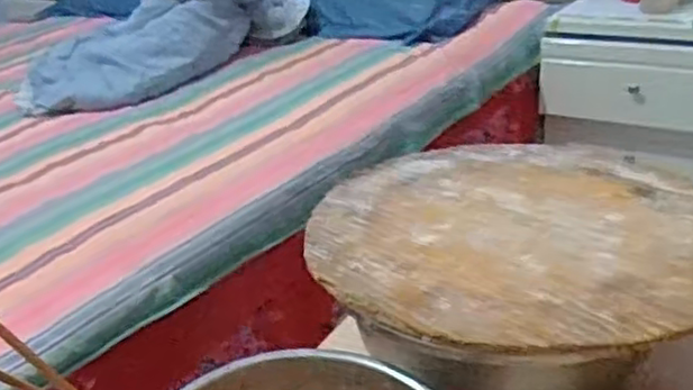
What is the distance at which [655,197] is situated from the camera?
2.312 ft

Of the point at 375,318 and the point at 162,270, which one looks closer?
the point at 375,318

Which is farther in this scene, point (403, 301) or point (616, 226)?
point (616, 226)

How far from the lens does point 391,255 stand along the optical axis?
626 millimetres

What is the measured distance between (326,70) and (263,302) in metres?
0.701

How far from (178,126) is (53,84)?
1.271ft

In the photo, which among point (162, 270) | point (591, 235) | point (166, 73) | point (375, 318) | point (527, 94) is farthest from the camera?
point (527, 94)

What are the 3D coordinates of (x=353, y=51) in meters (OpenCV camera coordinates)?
(0.012, -0.341, 1.799)

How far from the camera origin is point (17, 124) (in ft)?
4.898

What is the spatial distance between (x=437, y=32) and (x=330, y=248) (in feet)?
4.109

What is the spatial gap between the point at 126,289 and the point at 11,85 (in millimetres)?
1001

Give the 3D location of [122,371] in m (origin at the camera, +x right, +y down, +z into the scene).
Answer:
(-0.294, 0.232, 0.959)

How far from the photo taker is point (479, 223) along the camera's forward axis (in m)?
0.680

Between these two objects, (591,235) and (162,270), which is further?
(162,270)

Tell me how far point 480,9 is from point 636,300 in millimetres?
1501

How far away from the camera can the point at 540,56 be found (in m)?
1.883

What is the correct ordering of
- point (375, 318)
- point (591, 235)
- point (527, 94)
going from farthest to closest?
1. point (527, 94)
2. point (591, 235)
3. point (375, 318)

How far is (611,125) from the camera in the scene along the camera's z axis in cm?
186.8

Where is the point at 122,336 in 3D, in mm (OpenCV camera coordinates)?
(-288, 182, 939)

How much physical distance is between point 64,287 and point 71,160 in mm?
361

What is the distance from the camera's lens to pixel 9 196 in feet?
3.776

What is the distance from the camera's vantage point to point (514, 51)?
6.029ft

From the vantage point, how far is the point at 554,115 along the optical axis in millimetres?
1924
